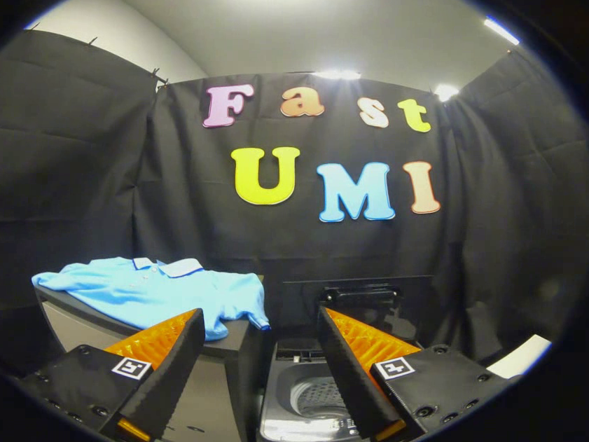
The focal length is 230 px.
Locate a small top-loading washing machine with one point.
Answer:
(303, 398)

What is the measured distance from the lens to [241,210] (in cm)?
101.2

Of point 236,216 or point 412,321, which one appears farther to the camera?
point 236,216

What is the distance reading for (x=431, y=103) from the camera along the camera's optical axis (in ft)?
3.716

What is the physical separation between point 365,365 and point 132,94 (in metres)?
1.389

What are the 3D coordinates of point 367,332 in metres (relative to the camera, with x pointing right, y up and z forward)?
(0.043, -0.071, 0.111)

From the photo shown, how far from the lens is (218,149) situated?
1021 mm

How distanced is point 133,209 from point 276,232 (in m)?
0.668

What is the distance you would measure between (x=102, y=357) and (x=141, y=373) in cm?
2.2

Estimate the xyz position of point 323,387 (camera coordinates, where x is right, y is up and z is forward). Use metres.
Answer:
(0.083, -0.434, 0.390)

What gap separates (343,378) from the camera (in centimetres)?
8.4

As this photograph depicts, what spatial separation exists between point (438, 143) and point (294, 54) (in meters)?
2.006

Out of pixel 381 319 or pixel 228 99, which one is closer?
pixel 381 319

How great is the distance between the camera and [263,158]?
3.433ft

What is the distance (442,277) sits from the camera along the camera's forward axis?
1.003 metres

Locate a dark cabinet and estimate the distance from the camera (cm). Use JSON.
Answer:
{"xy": [218, 380], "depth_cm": 19.6}

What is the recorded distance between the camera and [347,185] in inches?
40.44

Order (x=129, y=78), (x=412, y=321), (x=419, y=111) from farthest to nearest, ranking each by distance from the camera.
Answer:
(x=419, y=111)
(x=129, y=78)
(x=412, y=321)

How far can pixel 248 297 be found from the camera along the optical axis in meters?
0.330

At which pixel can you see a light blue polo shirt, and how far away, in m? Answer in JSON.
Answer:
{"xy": [162, 291], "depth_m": 0.293}
